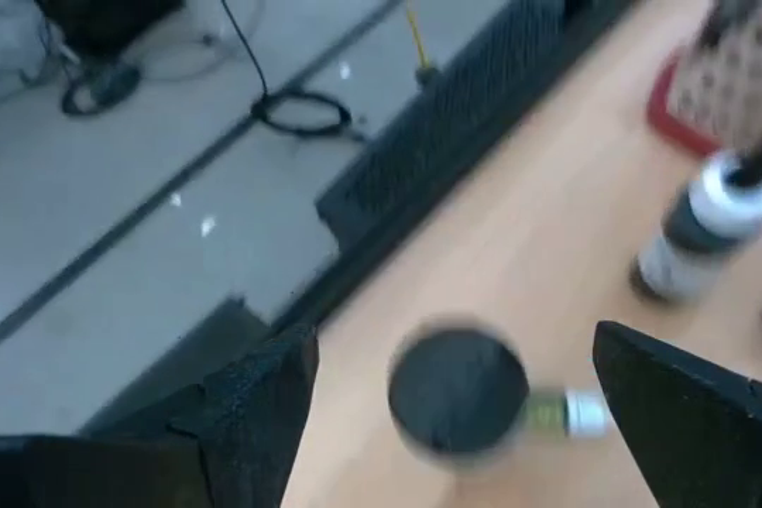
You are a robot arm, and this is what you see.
Query: With fake shallow focus locked on the nearest part of the scene, which of the tiny bottle seen at (576, 414) or the dark-lidded jar seen at (456, 392) would look crisper?
Result: the dark-lidded jar
Query: Dragging both straight at the camera, does the dark-lidded jar seen at (456, 392) reach it before the tiny bottle seen at (576, 414)?
Result: yes
Query: Pushing the dark-lidded jar seen at (456, 392) in a straight line until it touches the tiny bottle seen at (576, 414): which way does the dark-lidded jar seen at (456, 392) travel in the camera's view, left or right?
Result: right
Query: If this photo were mirrored horizontally, which would appear on the left, the dark-lidded jar seen at (456, 392) or the tiny bottle seen at (576, 414)?
Result: the tiny bottle
